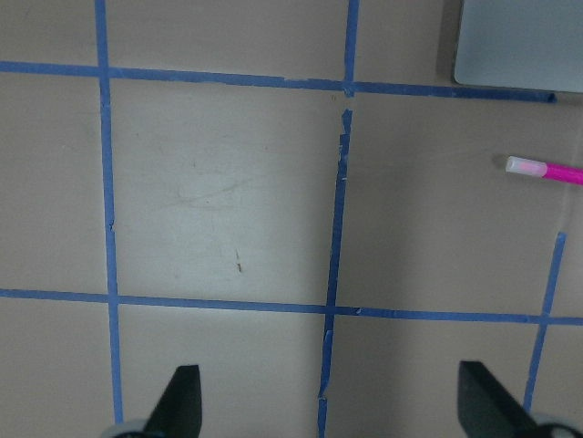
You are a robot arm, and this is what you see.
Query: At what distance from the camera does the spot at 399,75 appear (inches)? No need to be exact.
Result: 16 inches
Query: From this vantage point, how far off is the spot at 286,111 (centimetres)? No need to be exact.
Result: 42 centimetres
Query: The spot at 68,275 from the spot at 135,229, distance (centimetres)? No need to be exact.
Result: 9 centimetres
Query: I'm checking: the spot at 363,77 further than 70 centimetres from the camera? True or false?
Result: false
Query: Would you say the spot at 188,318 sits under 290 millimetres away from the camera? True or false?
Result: false
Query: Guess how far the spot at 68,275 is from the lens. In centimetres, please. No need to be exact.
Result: 46 centimetres
